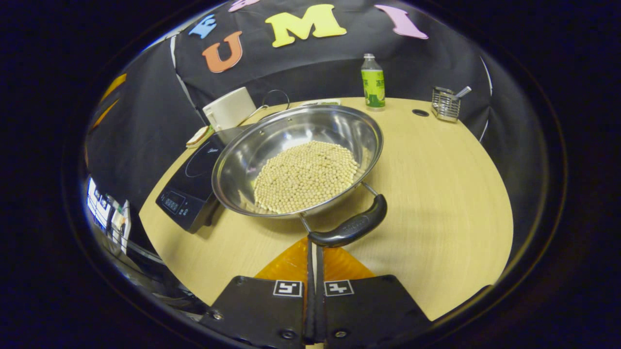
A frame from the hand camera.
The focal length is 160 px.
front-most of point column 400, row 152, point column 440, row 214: point column 440, row 214
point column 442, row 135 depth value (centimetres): 26.5
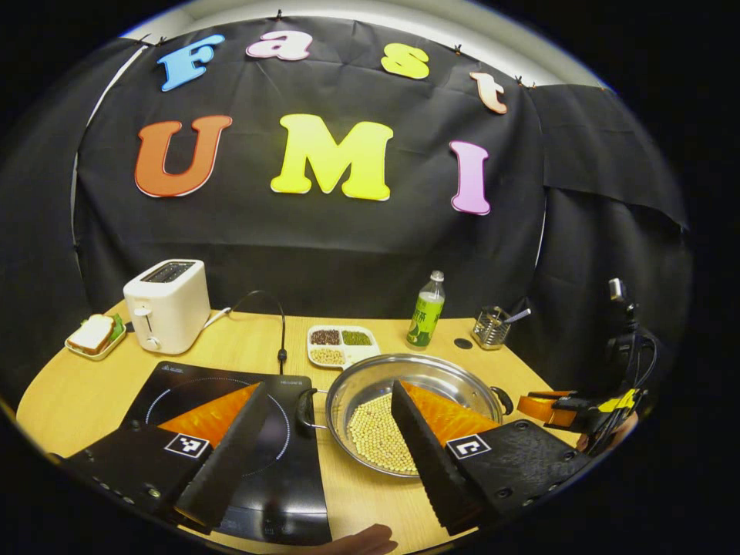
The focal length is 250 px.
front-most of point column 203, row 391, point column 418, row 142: point column 203, row 391
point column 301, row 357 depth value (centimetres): 43.6
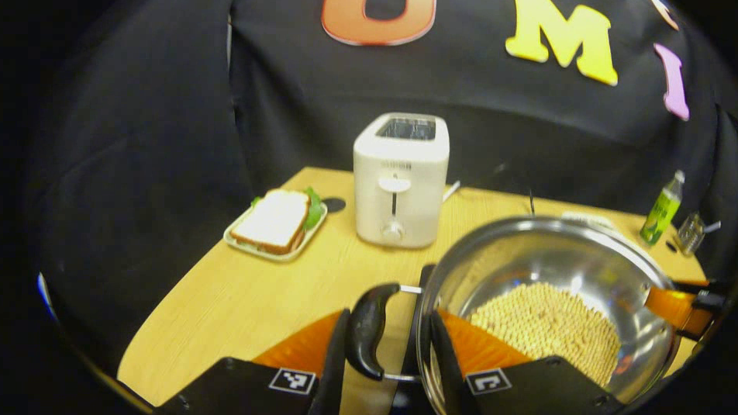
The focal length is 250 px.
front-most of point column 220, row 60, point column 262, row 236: point column 262, row 236
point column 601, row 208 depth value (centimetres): 47.5
